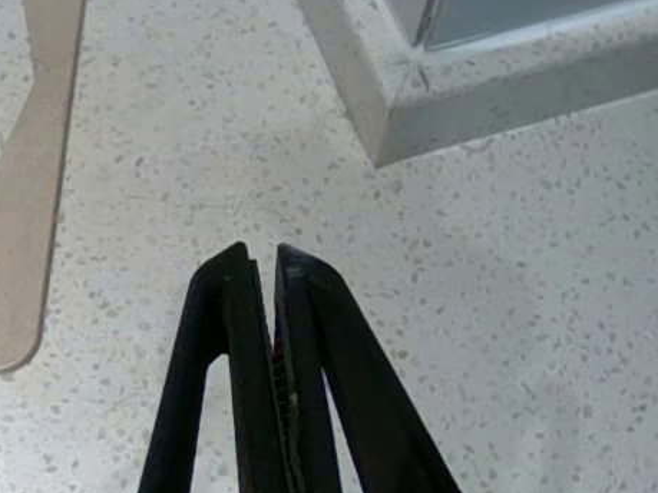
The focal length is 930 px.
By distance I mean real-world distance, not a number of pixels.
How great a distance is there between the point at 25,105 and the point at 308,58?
0.121 metres

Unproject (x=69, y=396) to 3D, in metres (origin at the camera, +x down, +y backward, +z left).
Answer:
(0.054, -0.319, 0.095)

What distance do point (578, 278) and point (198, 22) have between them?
189 mm

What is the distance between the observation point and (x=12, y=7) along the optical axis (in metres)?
0.389

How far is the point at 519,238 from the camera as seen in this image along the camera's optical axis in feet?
1.226

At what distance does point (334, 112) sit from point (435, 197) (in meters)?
0.054

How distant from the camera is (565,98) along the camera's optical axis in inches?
15.23

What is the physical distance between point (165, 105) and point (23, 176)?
6.6 cm

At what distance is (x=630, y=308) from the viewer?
366mm

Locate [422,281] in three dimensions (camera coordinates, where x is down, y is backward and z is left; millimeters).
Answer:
(14, -359, -33)

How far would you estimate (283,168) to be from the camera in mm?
373

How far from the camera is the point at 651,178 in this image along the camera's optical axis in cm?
39.3

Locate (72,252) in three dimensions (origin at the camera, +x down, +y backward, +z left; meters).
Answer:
(0.002, -0.343, 0.100)

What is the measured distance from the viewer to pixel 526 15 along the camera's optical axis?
1.146 ft

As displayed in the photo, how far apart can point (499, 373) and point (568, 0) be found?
0.136 metres

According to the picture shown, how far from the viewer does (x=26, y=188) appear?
0.351 m

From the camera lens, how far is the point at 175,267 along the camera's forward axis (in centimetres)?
34.7
